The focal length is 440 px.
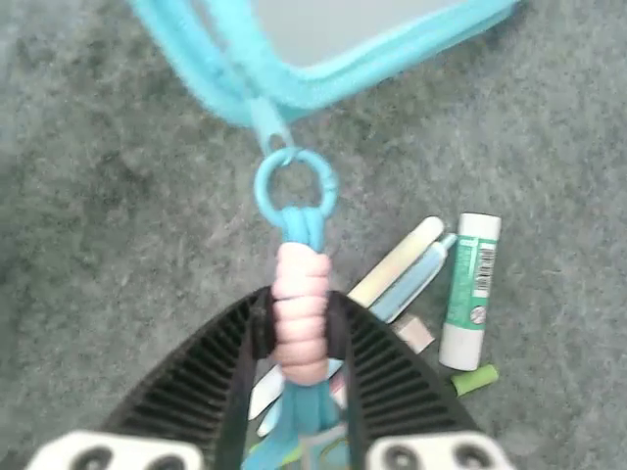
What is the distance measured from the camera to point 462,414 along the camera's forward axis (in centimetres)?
8.5

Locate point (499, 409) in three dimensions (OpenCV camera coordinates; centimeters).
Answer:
(9.9, 9.7, 24.7)

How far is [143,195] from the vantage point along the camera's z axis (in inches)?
8.65

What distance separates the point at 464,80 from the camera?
0.242 meters

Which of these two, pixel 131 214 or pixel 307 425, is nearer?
pixel 307 425

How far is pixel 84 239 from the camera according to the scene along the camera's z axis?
21.7 cm

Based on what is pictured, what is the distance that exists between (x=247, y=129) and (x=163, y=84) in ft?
0.151

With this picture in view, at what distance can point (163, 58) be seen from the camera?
0.219m

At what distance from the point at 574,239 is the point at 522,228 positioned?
32 mm

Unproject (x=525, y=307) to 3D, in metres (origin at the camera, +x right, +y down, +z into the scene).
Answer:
(0.114, 0.041, 0.248)

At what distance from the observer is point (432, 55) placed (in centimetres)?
23.4

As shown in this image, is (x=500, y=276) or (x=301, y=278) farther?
(x=500, y=276)

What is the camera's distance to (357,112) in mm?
233

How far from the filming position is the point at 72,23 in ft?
0.701

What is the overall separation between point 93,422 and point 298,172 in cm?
16.1

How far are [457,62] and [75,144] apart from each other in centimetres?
20.1

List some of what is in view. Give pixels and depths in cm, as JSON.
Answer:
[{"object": "glue stick", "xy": [470, 288], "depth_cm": 23.4}]

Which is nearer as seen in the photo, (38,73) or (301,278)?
(301,278)
